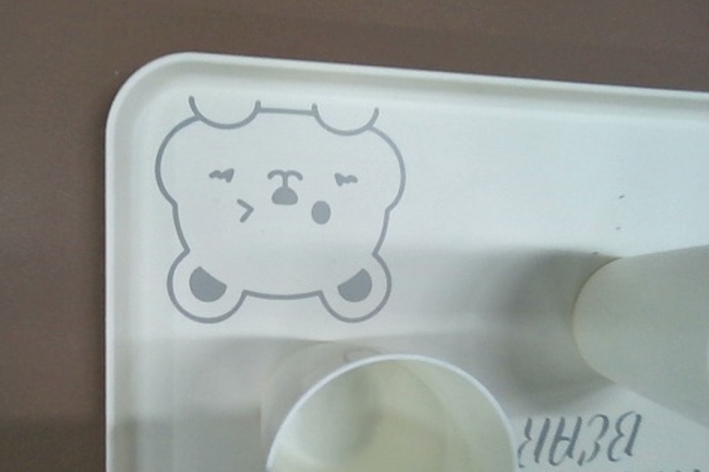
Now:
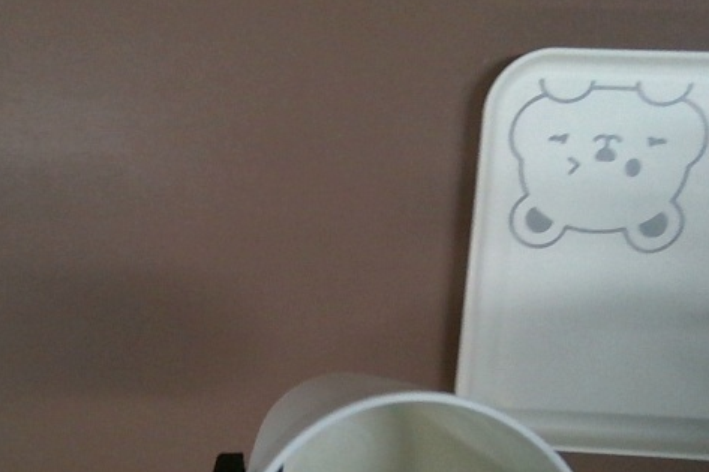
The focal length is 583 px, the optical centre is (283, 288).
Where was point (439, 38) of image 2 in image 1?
[49, 39]
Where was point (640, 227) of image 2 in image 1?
[339, 288]
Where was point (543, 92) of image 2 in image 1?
[194, 113]
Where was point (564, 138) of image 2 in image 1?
[229, 175]
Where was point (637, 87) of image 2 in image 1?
[314, 111]
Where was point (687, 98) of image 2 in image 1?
[374, 126]
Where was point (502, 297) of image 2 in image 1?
[169, 393]
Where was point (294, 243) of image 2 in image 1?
out of view
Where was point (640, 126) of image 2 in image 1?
[324, 160]
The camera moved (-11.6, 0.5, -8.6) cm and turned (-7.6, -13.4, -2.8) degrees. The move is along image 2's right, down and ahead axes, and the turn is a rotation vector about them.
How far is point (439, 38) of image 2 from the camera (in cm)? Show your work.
Same point in image 1: (49, 39)
Lens distortion: small
Corrected for the turn = (49, 39) rotated by (7.6, 13.4, 2.8) degrees = (200, -47)
Parallax in x = 200 − 439 = -239 px
Pixels from centre = 200 − 283 = -83 px
Depth = (focal length × move right − pixels from centre × move ahead) / parallax = (583 × (-11.6) − (-83) × (-8.6)) / (-239) = (-6762.8 − 713.8) / (-239) = -7476.6 / (-239) = 31.3 cm
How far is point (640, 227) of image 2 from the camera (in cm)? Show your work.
Same point in image 1: (339, 288)
Lens distortion: small
Corrected for the turn = (339, 288) rotated by (7.6, 13.4, 2.8) degrees = (486, 214)
Parallax in x = 486 − 640 = -154 px
Pixels from centre = 486 − 283 = 203 px
Depth = (focal length × move right − pixels from centre × move ahead) / parallax = (583 × (-11.6) − 203 × (-8.6)) / (-154) = (-6762.8 − (-1745.8)) / (-154) = -5017 / (-154) = 32.6 cm
